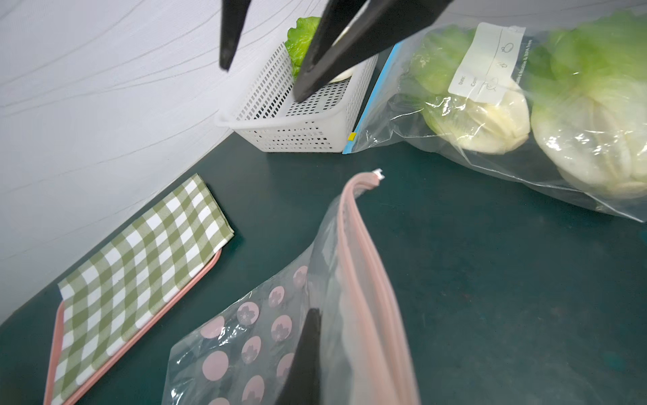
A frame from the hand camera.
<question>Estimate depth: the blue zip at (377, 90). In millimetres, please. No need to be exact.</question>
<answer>358mm</answer>
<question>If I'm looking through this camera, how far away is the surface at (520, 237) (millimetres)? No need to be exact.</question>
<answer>230mm</answer>
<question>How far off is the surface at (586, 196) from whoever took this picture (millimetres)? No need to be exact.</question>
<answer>227mm</answer>
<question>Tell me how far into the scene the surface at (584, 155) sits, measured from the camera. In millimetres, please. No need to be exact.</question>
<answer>199mm</answer>
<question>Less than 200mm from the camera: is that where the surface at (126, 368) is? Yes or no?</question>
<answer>no</answer>
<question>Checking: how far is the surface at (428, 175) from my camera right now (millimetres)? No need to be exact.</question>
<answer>306mm</answer>
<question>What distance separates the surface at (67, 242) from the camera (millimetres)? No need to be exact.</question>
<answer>459mm</answer>
